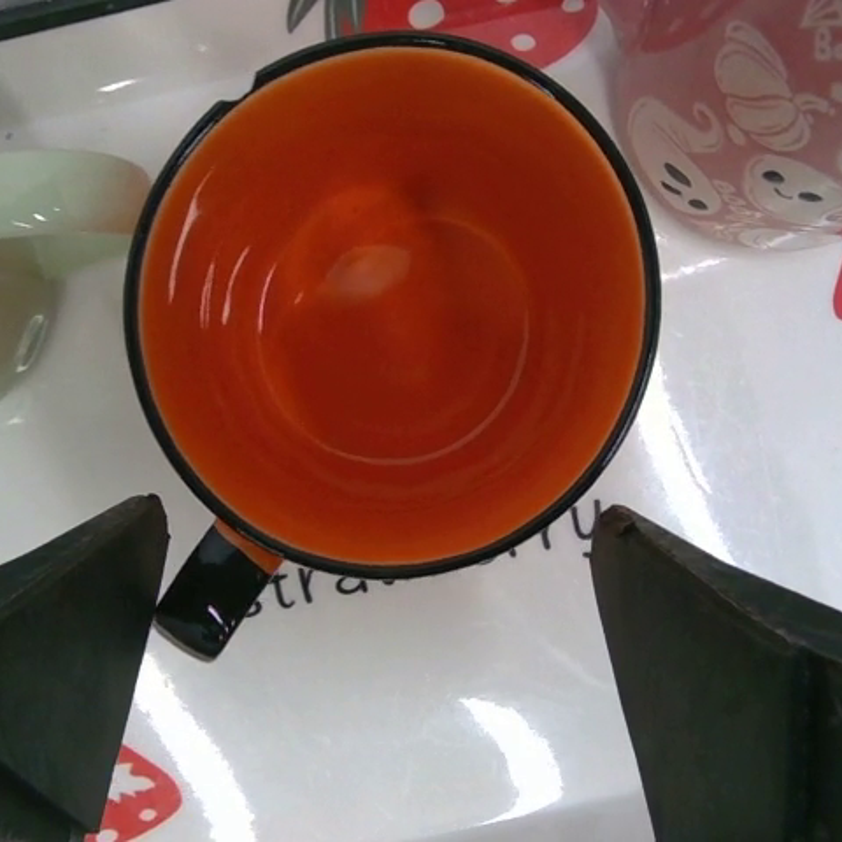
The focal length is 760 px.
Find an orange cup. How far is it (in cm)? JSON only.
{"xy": [392, 276], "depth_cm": 17.9}
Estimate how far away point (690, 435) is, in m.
0.211
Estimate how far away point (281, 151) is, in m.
0.142
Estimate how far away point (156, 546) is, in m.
0.146
